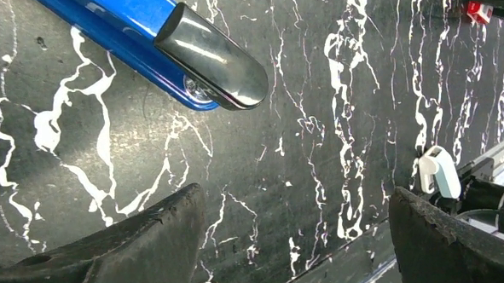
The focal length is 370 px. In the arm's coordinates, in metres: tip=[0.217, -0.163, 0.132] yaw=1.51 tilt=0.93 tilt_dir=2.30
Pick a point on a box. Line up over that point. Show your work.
Box: at (479, 11)
Spot straight below the gripper: (166, 138)
Offset right in the picture: about 0.415 m
Offset up in the picture: about 0.101 m
Picture right, in the arm's axes = (cos(yaw), sin(yaw)) = (cos(1.51), sin(1.51)) = (0.061, 0.998)
Picture up, in the arm's axes = (-sin(yaw), cos(yaw)) = (-0.998, 0.061)
Move = offset right * picture right + offset up * picture up = 0.415 * (0.061, 0.998) + 0.101 * (-0.998, 0.061) = (-0.075, 0.420) m
New position = tip + move = (0.217, -0.163) + (-0.075, 0.420) = (0.142, 0.257) m
Distance to move = sqrt((-0.075)^2 + 0.420^2) = 0.427 m
Already lined up (within 0.02 m)? 0.427 >= 0.02, so no
